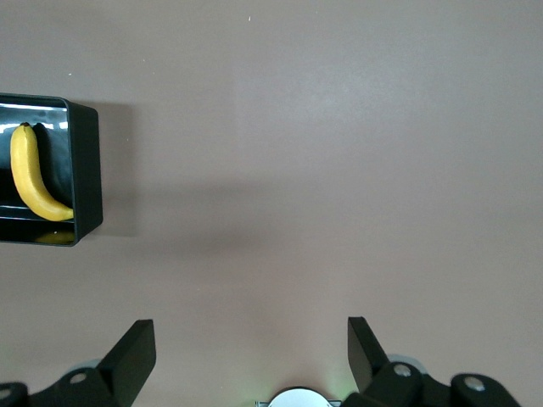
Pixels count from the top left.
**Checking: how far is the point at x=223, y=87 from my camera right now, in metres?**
About 0.583 metres.

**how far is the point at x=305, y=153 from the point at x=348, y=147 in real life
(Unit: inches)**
About 3.1 inches.

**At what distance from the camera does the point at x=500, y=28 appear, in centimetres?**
About 54.7 centimetres.

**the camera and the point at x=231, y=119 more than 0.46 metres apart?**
Yep.

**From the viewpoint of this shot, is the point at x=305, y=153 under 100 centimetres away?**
Yep.

